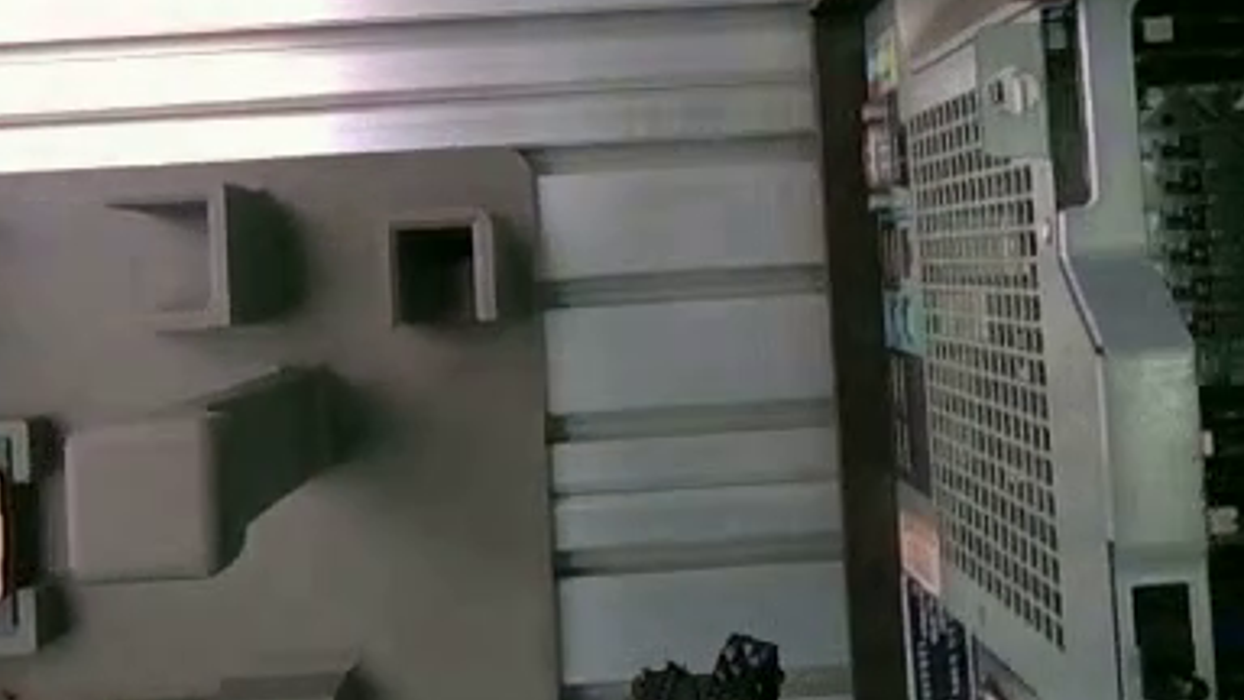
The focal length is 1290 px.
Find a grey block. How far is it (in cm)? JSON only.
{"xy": [173, 494], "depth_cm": 23.3}
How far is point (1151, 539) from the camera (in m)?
0.213
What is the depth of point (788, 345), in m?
0.383
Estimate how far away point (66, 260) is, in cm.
37.2
